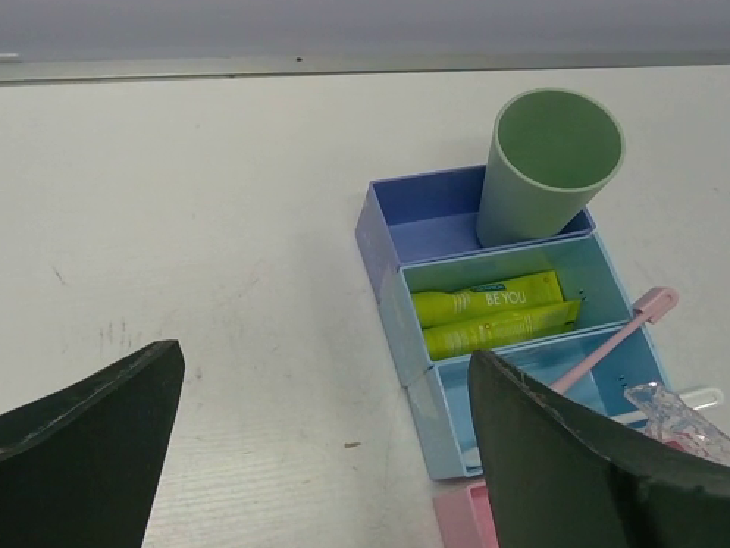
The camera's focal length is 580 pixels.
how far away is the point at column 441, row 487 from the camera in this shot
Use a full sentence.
Along the camera's viewing axis, the point at column 441, row 487 is 42.3 centimetres out.

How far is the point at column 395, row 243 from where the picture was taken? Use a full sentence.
The depth of the point at column 395, row 243 is 50.2 centimetres.

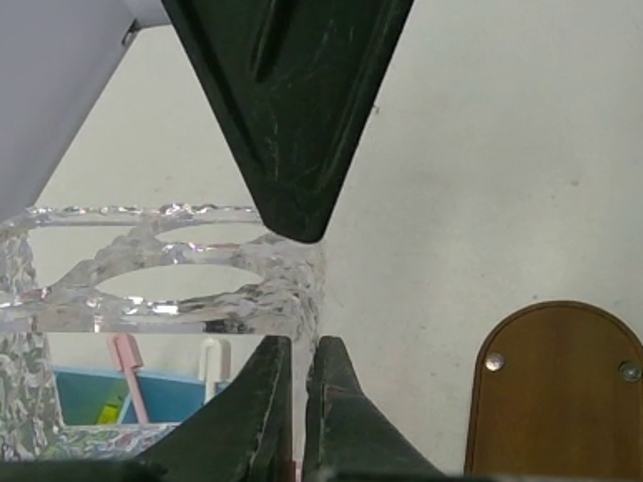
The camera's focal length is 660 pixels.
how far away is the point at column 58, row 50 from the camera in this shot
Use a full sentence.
Along the camera's viewing axis, the point at column 58, row 50 is 81.5 centimetres out.

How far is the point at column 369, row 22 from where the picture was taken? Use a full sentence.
The depth of the point at column 369, row 22 is 12.6 centimetres.

